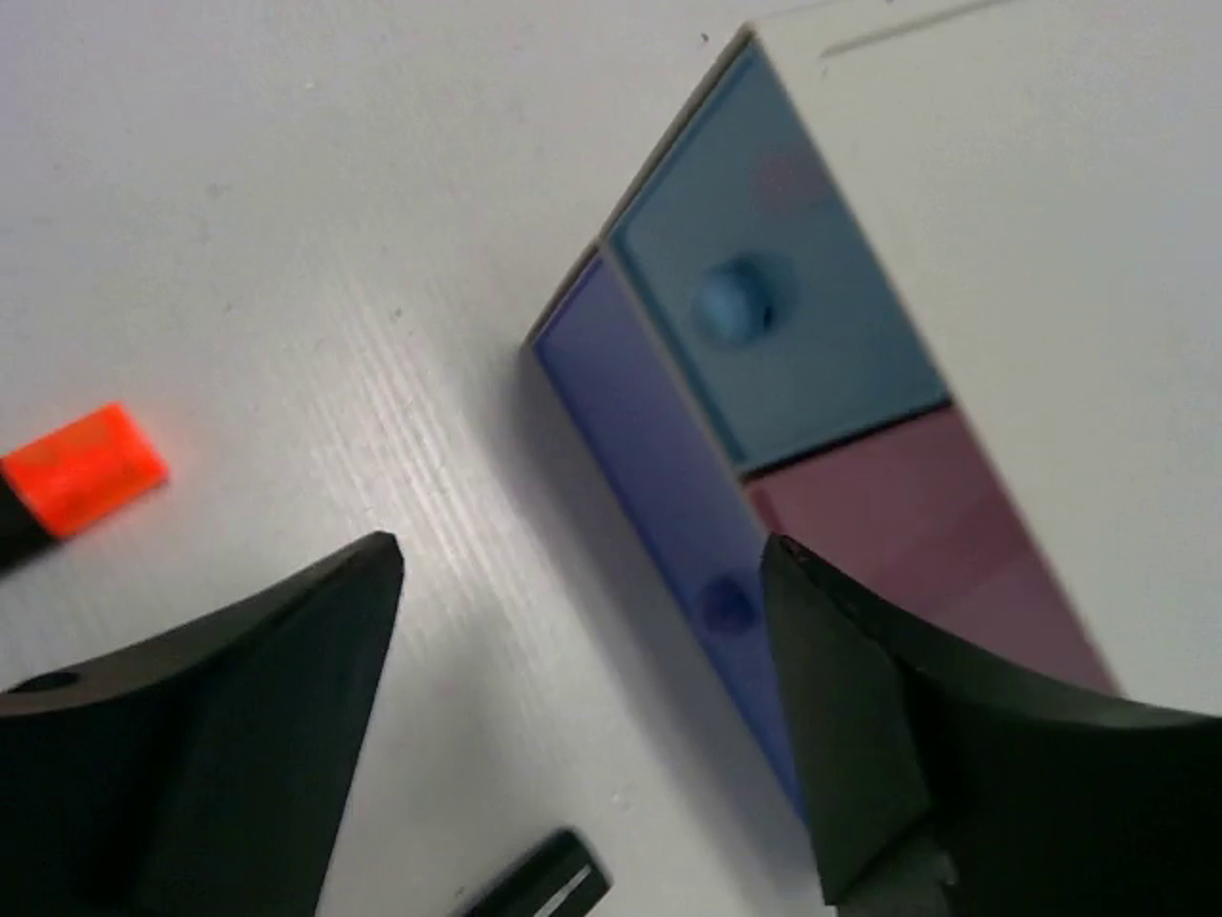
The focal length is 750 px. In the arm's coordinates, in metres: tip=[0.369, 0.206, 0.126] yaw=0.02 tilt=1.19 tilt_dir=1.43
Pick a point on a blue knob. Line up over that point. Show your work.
Blue knob: pixel (736, 314)
Spot straight below the gripper: (467, 600)
Offset right in the picture ≈ 0.032 m
Offset up in the picture ≈ 0.052 m
Picture right, in the arm's axes = (cos(yaw), sin(yaw)) = (cos(0.02), sin(0.02)) = (1.000, 0.020)
Picture up, in the arm's axes = (-sin(yaw), cos(yaw)) = (-0.020, 1.000)
Move = offset right × picture right + offset up × picture up = 0.032 × (1.000, 0.020) + 0.052 × (-0.020, 1.000) = (0.031, 0.053) m
Goal = tip + move = (0.369, 0.206) + (0.031, 0.053) = (0.400, 0.259) m
Length of the move = √(0.031² + 0.053²) = 0.061 m
Lined up to begin with (within 0.02 m)? 0.061 ≥ 0.02, so no
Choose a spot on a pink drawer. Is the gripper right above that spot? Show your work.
Pink drawer: pixel (905, 507)
Spot straight below the gripper: (467, 600)
Offset right in the picture ≈ 0.063 m
Offset up in the picture ≈ 0.010 m
Picture right, in the arm's axes = (cos(yaw), sin(yaw)) = (cos(0.02), sin(0.02)) = (1.000, 0.020)
Picture up, in the arm's axes = (-sin(yaw), cos(yaw)) = (-0.020, 1.000)
Move = offset right × picture right + offset up × picture up = 0.063 × (1.000, 0.020) + 0.010 × (-0.020, 1.000) = (0.063, 0.011) m
Goal = tip + move = (0.369, 0.206) + (0.063, 0.011) = (0.432, 0.217) m
Length of the move = √(0.063² + 0.011²) = 0.064 m
Lined up (within 0.02 m)? 0.064 ≥ 0.02, so no
